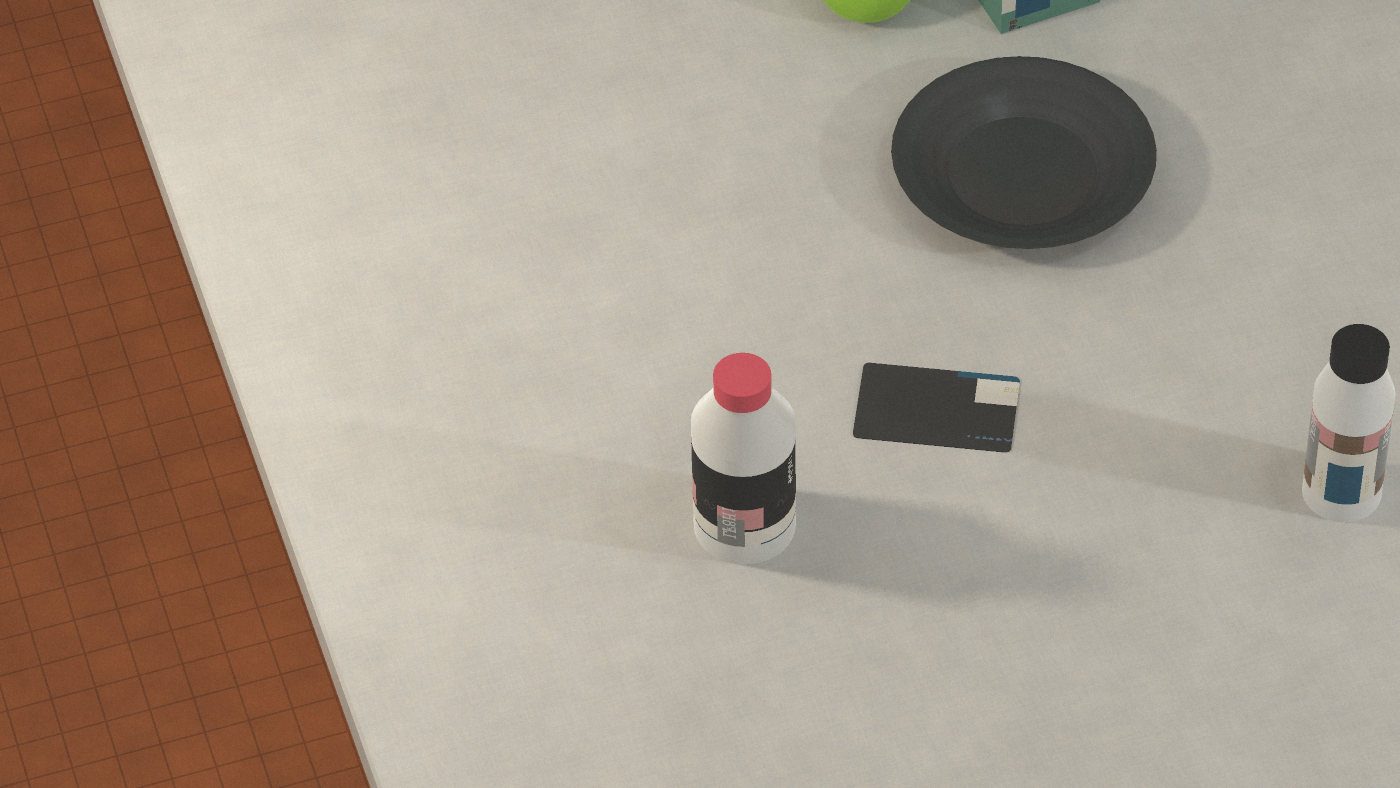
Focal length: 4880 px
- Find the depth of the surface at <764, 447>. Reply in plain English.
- That's 8.3 ft.
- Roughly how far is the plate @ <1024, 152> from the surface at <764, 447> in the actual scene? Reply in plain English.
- About 1.1 ft.
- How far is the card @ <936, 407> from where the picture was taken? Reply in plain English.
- About 8.7 ft.
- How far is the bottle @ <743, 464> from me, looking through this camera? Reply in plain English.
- 8.3 ft or so.
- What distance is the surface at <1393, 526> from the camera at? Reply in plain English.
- It's roughly 8.5 ft from the lens.
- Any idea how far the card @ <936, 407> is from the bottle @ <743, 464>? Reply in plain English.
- Roughly 0.6 ft.
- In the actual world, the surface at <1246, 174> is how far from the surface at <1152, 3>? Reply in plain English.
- My estimate is 0.5 ft.
